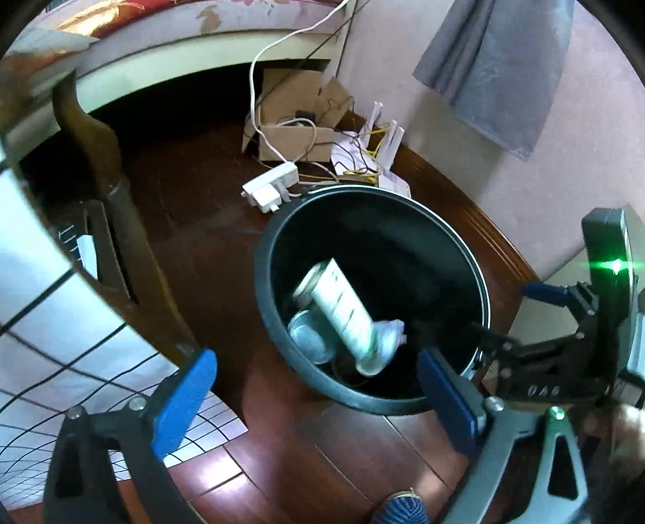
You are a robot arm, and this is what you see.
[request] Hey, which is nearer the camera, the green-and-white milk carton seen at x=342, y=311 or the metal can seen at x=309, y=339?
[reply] green-and-white milk carton
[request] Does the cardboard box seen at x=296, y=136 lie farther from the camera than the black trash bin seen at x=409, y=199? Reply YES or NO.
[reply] YES.
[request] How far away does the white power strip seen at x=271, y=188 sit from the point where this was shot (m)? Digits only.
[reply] 0.536
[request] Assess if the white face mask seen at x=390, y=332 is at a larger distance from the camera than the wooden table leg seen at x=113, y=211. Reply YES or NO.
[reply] NO.
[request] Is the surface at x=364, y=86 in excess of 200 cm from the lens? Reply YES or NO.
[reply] NO.
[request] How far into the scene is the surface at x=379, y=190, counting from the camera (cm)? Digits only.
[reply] 29.1
